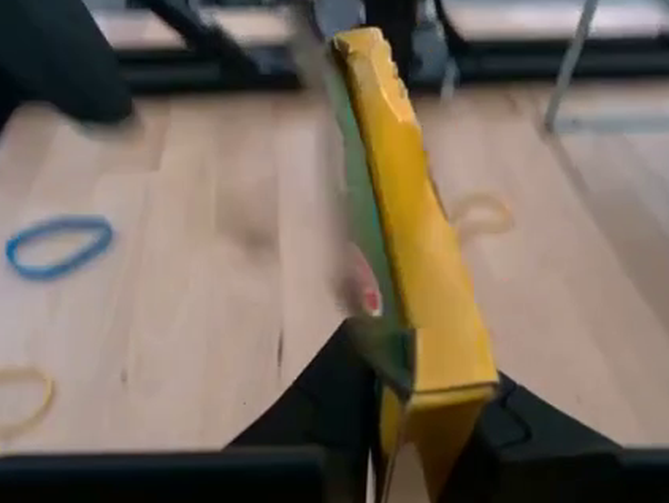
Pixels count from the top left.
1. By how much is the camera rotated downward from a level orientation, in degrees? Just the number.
47
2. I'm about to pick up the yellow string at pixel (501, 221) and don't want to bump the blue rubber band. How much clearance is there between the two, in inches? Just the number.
9.6
